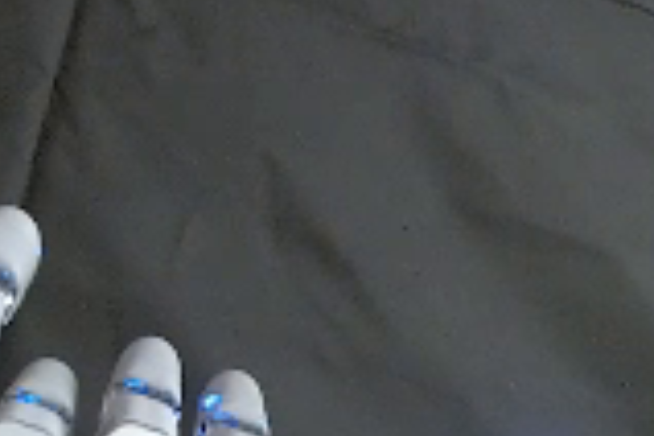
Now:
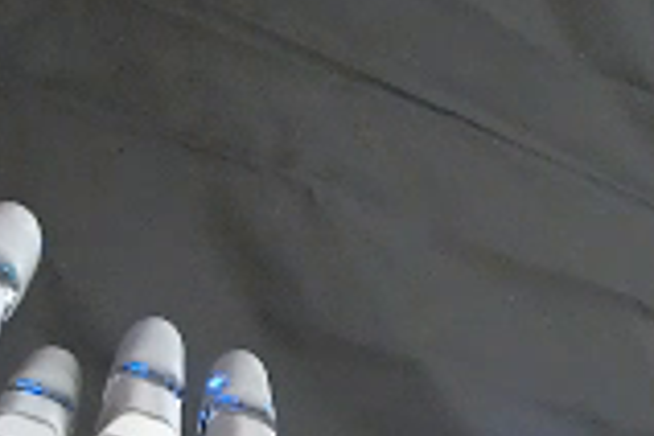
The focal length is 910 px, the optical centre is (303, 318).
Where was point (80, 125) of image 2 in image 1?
[290, 24]
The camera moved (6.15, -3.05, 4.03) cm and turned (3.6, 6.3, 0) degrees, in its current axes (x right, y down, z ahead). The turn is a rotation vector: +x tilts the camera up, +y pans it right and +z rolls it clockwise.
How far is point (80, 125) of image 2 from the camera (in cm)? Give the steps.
Same point in image 1: (290, 24)
Lens distortion: small, but non-square pixels can throw off triangulation
Depth: about 55.0 cm
